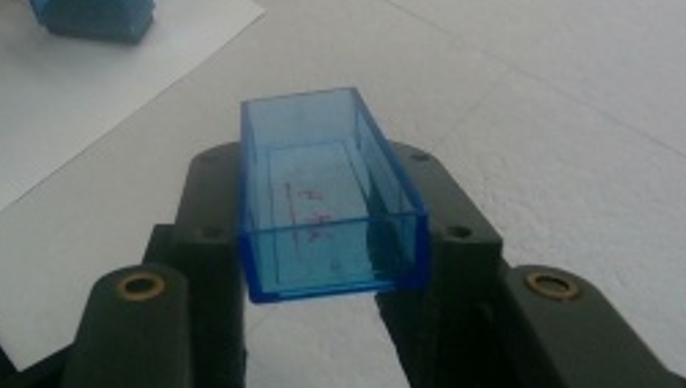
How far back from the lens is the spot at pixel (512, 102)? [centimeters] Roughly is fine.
23
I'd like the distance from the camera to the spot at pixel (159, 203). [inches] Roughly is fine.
8
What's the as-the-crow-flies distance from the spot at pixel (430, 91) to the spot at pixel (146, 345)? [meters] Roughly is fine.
0.19
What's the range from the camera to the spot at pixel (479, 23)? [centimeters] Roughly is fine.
25
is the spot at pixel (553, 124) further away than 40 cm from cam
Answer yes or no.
no
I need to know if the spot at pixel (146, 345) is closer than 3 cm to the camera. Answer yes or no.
no
